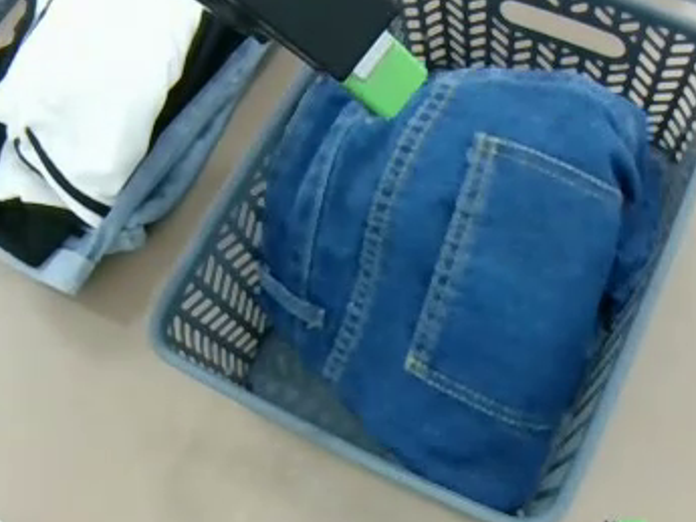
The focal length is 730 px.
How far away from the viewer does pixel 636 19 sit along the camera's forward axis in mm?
399

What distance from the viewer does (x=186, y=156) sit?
1.759 ft

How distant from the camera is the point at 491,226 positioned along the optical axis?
0.347m

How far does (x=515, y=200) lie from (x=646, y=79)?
169mm

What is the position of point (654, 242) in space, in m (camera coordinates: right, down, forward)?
(0.159, -0.013, 0.361)

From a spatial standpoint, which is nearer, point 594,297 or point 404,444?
point 594,297

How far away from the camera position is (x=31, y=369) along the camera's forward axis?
50.7 centimetres

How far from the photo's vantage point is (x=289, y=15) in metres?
0.198

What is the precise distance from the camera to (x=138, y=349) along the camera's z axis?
496 millimetres

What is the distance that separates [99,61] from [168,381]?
23.5cm

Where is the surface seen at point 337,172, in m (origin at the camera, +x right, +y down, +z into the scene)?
(-0.006, -0.047, 0.383)

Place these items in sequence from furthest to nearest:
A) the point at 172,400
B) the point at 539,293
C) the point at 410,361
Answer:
the point at 172,400
the point at 410,361
the point at 539,293

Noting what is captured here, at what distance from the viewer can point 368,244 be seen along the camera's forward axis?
0.380 m

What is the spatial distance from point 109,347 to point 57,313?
5.7cm

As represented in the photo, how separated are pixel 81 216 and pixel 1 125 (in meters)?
0.129

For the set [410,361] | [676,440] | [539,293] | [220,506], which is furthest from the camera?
[220,506]

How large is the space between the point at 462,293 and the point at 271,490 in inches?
7.33

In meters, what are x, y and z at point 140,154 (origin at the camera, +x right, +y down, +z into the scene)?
(-0.146, -0.077, 0.501)

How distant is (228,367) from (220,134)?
0.197 m

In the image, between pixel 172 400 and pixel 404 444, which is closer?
pixel 404 444

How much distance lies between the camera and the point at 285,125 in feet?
1.328

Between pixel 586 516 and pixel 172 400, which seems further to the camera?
pixel 172 400

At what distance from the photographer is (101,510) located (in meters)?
0.456
